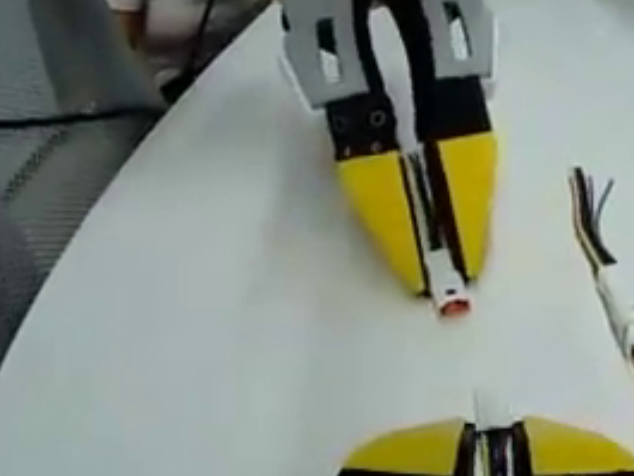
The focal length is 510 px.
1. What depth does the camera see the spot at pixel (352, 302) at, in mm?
Roughly 178 mm.
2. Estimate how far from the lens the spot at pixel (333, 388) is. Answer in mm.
Its depth is about 153 mm.
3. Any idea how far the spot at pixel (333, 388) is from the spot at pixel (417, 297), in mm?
My estimate is 45 mm.
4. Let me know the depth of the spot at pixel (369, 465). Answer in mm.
90 mm, roughly.
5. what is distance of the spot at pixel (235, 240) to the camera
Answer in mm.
I'd say 218 mm.
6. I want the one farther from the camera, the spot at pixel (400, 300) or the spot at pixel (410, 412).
The spot at pixel (400, 300) is further.
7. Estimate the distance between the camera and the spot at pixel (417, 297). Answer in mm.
Depth: 172 mm.
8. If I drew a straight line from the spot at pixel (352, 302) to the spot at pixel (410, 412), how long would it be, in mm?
49 mm
